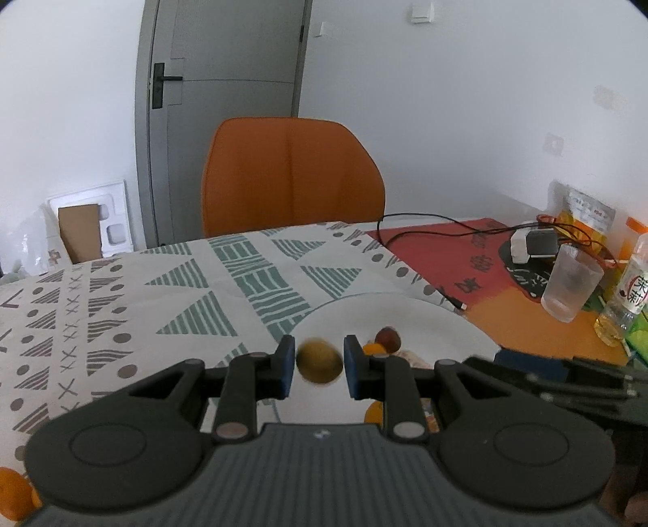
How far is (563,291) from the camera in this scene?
353mm

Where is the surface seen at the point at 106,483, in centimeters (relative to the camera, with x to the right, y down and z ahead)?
(-4.1, 4.0, 3.5)

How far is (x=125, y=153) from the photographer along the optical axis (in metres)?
1.174

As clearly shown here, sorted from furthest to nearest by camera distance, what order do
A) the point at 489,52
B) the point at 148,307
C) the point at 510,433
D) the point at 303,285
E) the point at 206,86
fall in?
the point at 206,86, the point at 489,52, the point at 303,285, the point at 148,307, the point at 510,433

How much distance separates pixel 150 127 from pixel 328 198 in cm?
108.1

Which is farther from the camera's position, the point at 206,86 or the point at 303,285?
the point at 206,86

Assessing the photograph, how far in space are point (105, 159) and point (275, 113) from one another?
0.941 metres

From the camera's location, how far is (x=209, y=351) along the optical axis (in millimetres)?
247

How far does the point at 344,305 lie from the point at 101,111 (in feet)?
4.971

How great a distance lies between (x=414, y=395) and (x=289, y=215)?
689 millimetres

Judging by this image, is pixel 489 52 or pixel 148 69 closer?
pixel 489 52

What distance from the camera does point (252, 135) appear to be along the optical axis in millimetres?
630

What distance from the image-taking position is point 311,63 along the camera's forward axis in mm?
1336

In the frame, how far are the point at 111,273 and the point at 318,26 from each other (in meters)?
1.575

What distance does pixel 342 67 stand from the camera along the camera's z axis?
1.142m

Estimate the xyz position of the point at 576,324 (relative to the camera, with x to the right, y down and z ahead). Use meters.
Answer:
(0.412, 0.086, 0.354)

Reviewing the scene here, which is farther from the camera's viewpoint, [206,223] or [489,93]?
[489,93]

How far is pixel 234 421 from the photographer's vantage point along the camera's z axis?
62 mm

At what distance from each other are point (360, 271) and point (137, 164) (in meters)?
1.386

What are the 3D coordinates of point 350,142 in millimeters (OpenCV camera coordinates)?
(76, -341, 743)

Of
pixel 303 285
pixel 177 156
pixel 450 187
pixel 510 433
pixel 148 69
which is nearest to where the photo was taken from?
pixel 510 433

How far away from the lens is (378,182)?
2.483 feet

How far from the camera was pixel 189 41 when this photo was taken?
3.396 ft
